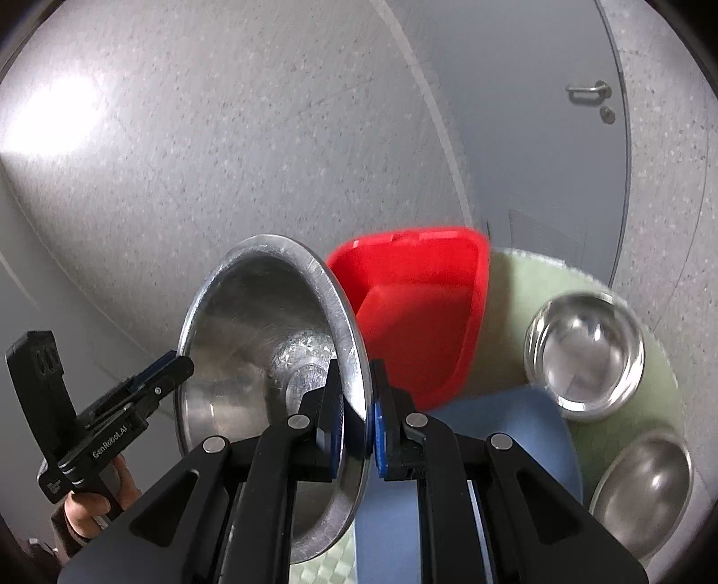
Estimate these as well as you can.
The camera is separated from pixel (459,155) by 1081mm.
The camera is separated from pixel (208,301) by 177mm.
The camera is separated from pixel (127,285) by 908mm.
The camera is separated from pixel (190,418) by 172mm.
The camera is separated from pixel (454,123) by 980mm.
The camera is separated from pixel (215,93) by 658mm.
